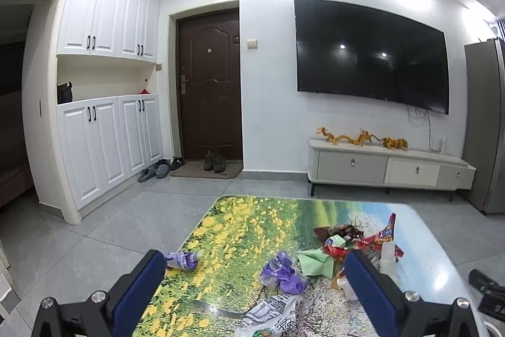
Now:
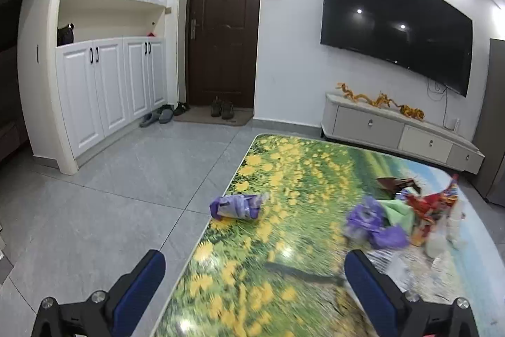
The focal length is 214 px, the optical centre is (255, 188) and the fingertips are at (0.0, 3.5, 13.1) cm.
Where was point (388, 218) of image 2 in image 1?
[295, 268]
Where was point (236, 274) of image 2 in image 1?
[172, 307]
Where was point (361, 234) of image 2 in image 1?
[273, 281]
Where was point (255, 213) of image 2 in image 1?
[193, 265]
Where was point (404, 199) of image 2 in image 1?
[323, 248]
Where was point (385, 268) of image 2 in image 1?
[282, 310]
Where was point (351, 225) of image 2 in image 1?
[263, 275]
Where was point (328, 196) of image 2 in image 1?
[260, 250]
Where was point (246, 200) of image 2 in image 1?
[184, 256]
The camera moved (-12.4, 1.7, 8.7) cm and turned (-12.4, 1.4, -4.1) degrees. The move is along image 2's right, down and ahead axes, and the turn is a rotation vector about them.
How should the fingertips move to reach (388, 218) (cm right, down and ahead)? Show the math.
Match in image 1: (295, 268)
Lens distortion: too large to triangulate
Estimated depth ≈ 25.0 cm
Right of the camera ≈ 18.2 cm
Down from the camera ≈ 4.0 cm
From the fingertips = (right, down, depth) − fingertips = (18.2, 4.0, 25.0) − (0.0, 3.5, 13.1) = (18.2, 0.5, 11.9) cm
Between the fingers? no
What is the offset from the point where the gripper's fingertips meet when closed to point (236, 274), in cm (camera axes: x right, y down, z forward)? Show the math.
Match in image 1: (172, 307)
Lens distortion: too large to triangulate
Estimated depth ≈ 21.5 cm
Right of the camera ≈ -2.1 cm
Down from the camera ≈ 9.2 cm
From the fingertips = (right, down, depth) − fingertips = (-2.1, 9.2, 21.5) − (0.0, 3.5, 13.1) = (-2.1, 5.7, 8.4) cm
Between the fingers? no
